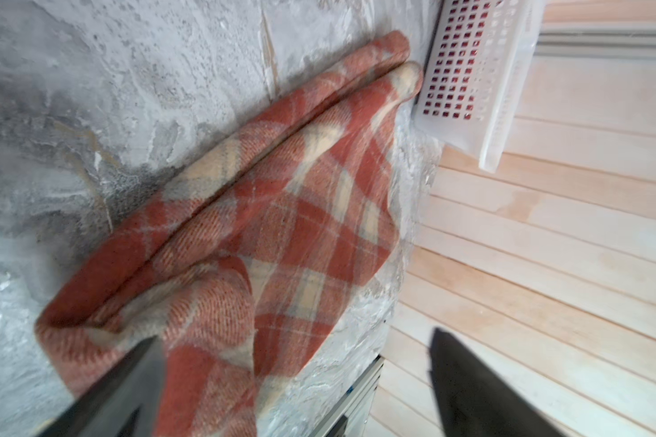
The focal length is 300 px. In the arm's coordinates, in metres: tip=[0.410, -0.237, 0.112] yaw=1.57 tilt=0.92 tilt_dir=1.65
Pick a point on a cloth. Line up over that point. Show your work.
Cloth: at (263, 247)
Spot straight below the gripper: (168, 255)
Offset right in the picture ~ 0.072 m
Offset up in the picture ~ -0.042 m, ignoring height (the point only appears above the landing spot because of the viewpoint)
Picture right, in the arm's axes = (cos(yaw), sin(yaw)) = (cos(1.57), sin(1.57)) = (0.001, 1.000)
Picture up, in the arm's axes = (-sin(yaw), cos(yaw)) = (-1.000, 0.001)
Move = offset right * picture right + offset up * picture up = 0.072 * (0.001, 1.000) + (-0.042) * (-1.000, 0.001) = (0.042, 0.072) m
Target = tip + move = (0.410, -0.237) + (0.042, 0.072) = (0.452, -0.165) m
Length of the move = sqrt(0.042**2 + 0.072**2) = 0.083 m
Lined up before moving (within 0.02 m)? 0.083 >= 0.02, so no
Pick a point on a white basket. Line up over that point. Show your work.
White basket: at (489, 24)
Spot straight below the gripper: (168, 255)
Offset right in the picture ~ 0.392 m
Offset up in the picture ~ 0.099 m
Picture right, in the arm's axes = (cos(yaw), sin(yaw)) = (cos(1.57), sin(1.57)) = (0.001, 1.000)
Picture up, in the arm's axes = (-sin(yaw), cos(yaw)) = (-1.000, 0.001)
Move = offset right * picture right + offset up * picture up = 0.392 * (0.001, 1.000) + 0.099 * (-1.000, 0.001) = (-0.099, 0.392) m
Target = tip + move = (0.410, -0.237) + (-0.099, 0.392) = (0.311, 0.155) m
Length of the move = sqrt((-0.099)**2 + 0.392**2) = 0.404 m
Lined up before moving (within 0.02 m)? 0.404 >= 0.02, so no
